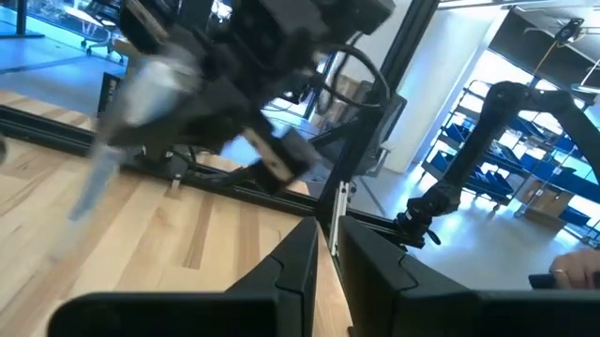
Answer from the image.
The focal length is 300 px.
Operator: What's the depth to the spot at pixel (x=536, y=210)? (Unit: inches) Just the number.
Robot: 179.5
Operator: How far does the camera sit from the spot at pixel (x=206, y=312)? (Unit: inches) Just the number.
Robot: 1.4
Operator: Who's closer to the camera, the spot at pixel (x=167, y=243) or the spot at pixel (x=373, y=22)?
Robot: spot at pixel (x=373, y=22)
Operator: How far away from the viewer does the spot at pixel (x=205, y=178) sit? (Unit: inches) Just the number.
Robot: 23.6
Operator: what is the distance from camera to the spot at pixel (x=467, y=278) minus the distance to the spot at pixel (x=265, y=175)
(Unit: inches) Just the number.
Robot: 92.3
Operator: Find the real distance, not the image one, between the spot at pixel (x=536, y=210) and the spot at pixel (x=373, y=22). (Unit: inches) Just the number.
Robot: 221.4
